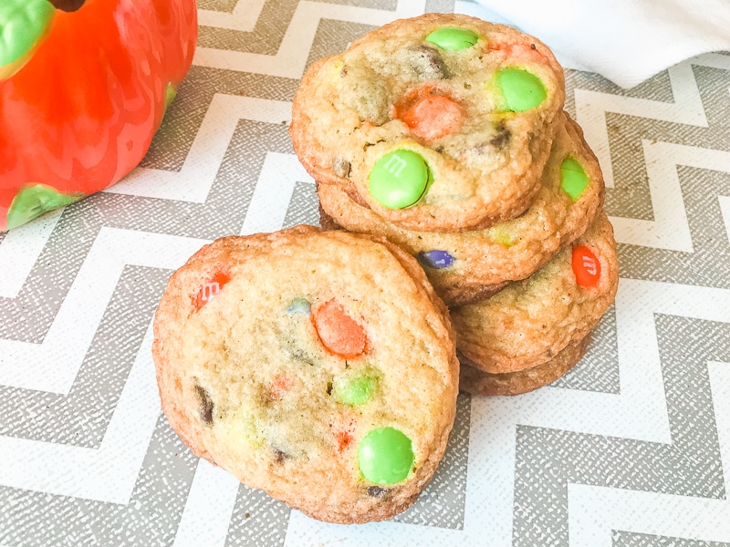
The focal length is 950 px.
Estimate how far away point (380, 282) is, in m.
0.221
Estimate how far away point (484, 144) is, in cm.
21.6
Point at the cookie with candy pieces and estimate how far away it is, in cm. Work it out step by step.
Location: (309, 368)
Endpoints: (175, 273), (438, 461)
Span in pixels = √((438 - 175)² + (461 - 273)²) = 323 px
Physical span ≈ 7.4 cm
Distance = focal length × physical span / span in pixels = 950 × 7.4 / 323 = 21.8 cm
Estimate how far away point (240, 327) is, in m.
0.223
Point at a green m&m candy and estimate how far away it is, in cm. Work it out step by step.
Location: (399, 179)
Endpoints: (373, 197), (424, 159)
Span in pixels = √((424 - 373)² + (197 - 159)²) = 64 px
Physical span ≈ 1.4 cm
Distance = focal length × physical span / span in pixels = 950 × 1.4 / 64 = 20.8 cm
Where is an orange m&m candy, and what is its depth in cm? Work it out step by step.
Location: (433, 118)
Endpoints: (403, 120), (463, 114)
Span in pixels = √((463 - 403)² + (120 - 114)²) = 60 px
Physical span ≈ 1.4 cm
Distance = focal length × physical span / span in pixels = 950 × 1.4 / 60 = 22.2 cm
